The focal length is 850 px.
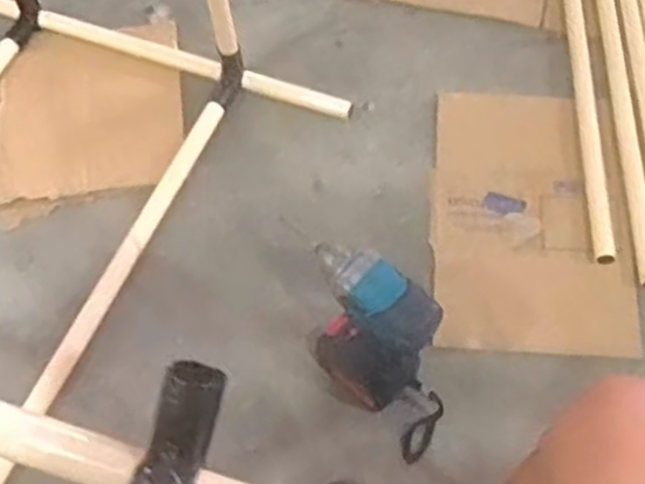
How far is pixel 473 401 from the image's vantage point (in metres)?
1.007

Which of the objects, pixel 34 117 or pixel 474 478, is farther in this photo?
pixel 34 117

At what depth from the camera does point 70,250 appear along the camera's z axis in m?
1.134

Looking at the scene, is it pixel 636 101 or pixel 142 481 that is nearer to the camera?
pixel 142 481

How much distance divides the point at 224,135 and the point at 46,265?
29.5 cm

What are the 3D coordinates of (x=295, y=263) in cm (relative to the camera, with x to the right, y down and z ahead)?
(-3.4, 2.7, 110.8)

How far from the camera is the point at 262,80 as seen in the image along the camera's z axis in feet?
4.061

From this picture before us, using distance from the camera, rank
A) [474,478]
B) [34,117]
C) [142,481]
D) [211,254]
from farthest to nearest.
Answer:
[34,117]
[211,254]
[474,478]
[142,481]

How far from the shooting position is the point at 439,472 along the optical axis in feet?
3.234

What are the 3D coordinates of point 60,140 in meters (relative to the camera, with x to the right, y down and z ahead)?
(-0.368, -0.144, 1.217)

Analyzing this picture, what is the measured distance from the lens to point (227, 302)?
1.079 m

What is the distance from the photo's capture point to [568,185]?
114.4 centimetres

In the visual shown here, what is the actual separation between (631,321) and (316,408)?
411 mm

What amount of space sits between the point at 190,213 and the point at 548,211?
48.2cm

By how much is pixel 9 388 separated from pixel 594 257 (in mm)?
741

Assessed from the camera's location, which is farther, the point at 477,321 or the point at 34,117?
the point at 34,117

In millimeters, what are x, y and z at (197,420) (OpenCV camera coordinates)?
(-65, 93, 453)

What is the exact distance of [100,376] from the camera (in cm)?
102.6

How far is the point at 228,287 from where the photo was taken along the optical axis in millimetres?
1092

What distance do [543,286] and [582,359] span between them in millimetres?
113

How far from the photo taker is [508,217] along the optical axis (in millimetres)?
1133

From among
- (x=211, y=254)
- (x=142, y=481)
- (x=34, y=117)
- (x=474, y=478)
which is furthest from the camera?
(x=34, y=117)

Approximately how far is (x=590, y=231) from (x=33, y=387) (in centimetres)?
72.3
